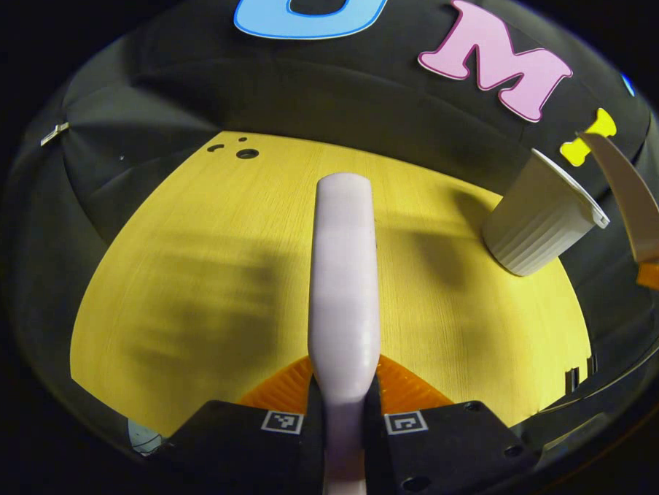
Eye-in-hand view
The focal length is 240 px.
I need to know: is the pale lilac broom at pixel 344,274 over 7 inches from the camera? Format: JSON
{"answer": false}

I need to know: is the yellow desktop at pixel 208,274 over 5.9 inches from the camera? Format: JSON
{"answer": true}

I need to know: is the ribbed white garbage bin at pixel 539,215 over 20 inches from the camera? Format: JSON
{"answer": false}

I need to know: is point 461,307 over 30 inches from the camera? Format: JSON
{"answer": false}

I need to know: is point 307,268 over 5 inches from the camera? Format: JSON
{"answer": true}

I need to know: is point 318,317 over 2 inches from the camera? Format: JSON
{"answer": true}

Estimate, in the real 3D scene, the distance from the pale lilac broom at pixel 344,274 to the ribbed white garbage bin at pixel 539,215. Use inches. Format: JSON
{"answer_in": 16.6}

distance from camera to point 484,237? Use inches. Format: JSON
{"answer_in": 17.2}

